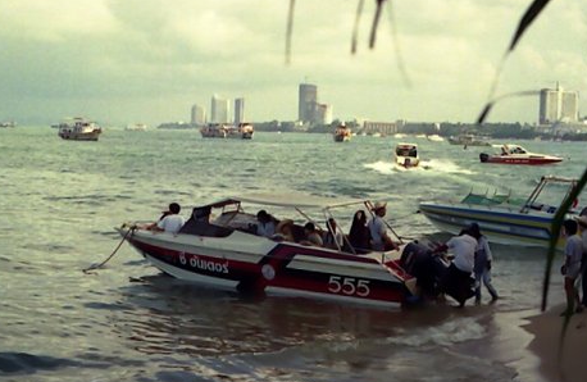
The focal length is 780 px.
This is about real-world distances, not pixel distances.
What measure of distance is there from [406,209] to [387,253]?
2313cm

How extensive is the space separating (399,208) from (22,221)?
18.0 metres

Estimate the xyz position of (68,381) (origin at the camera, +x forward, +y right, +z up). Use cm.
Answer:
(1106, -319, -270)

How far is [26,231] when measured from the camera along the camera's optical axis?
28.7 meters

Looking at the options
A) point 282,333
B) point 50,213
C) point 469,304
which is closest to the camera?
point 282,333

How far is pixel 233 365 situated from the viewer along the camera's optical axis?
11.6 m

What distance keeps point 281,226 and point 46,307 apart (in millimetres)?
5104

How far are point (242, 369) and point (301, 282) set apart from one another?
14.8 ft

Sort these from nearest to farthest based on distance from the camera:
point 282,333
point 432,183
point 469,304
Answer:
point 282,333
point 469,304
point 432,183

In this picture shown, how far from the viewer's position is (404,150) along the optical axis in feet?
256

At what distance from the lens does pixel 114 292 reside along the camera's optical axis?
1714 centimetres

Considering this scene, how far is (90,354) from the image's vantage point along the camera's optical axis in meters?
12.4

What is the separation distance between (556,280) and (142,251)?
10275 millimetres

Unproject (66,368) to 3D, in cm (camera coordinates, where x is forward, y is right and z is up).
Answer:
(1169, -341, -266)

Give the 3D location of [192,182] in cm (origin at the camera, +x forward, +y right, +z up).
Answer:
(5673, -732, 60)

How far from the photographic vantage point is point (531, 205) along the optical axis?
25.2 m

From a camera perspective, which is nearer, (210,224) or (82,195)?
(210,224)

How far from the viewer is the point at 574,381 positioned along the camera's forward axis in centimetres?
987

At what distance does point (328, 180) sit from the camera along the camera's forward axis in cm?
6366

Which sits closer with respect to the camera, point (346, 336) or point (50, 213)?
point (346, 336)

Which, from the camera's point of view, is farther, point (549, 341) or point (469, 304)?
point (469, 304)

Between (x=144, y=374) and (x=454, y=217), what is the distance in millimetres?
16853

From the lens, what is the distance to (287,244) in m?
15.7
